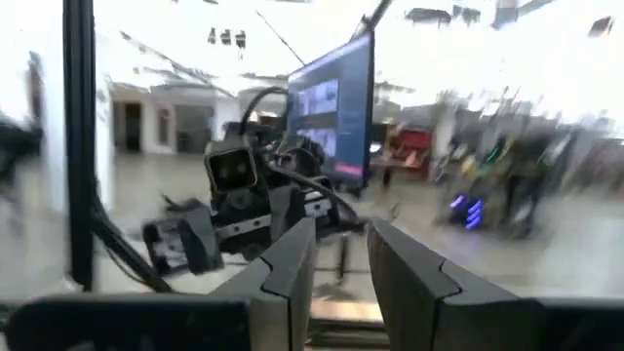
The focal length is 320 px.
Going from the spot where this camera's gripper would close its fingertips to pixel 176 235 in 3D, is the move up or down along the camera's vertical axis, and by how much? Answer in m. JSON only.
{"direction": "down", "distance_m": 0.037}

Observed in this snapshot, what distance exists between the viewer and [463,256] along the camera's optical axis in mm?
3535

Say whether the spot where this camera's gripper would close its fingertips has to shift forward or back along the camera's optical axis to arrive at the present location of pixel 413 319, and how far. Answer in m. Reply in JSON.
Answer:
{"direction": "back", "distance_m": 0.040}

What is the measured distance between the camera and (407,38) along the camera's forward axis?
3.800 m

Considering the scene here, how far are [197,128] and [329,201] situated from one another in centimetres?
466.5

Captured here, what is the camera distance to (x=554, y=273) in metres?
3.242

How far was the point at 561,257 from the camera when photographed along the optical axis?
3684mm

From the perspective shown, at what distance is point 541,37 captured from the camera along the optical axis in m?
3.879

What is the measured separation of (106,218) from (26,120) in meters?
3.952

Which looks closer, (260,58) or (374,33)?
(374,33)

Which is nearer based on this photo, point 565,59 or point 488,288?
point 488,288

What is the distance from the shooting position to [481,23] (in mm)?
3573

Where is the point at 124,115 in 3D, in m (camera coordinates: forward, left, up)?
(4.484, 2.674, 0.861)

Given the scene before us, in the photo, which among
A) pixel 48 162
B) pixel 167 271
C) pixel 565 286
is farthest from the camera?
pixel 48 162

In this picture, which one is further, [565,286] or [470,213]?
[470,213]

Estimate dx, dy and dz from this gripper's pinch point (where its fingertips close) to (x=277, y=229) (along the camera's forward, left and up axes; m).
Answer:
(0.165, 0.040, -0.028)

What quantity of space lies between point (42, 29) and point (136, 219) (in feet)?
7.082

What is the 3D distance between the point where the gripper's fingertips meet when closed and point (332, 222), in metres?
0.221

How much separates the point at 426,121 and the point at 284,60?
218.8cm

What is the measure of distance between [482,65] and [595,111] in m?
1.714

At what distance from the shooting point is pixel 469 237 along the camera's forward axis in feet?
13.930

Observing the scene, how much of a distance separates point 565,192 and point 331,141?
5.161m

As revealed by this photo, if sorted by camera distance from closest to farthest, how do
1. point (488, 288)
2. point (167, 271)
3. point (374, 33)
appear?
point (488, 288) → point (167, 271) → point (374, 33)

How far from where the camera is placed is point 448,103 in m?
4.424

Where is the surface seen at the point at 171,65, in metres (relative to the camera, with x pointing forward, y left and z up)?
(4.276, 1.911, 1.495)

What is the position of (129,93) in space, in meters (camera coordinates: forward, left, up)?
(4.373, 2.541, 1.152)

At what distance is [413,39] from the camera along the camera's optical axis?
382.0cm
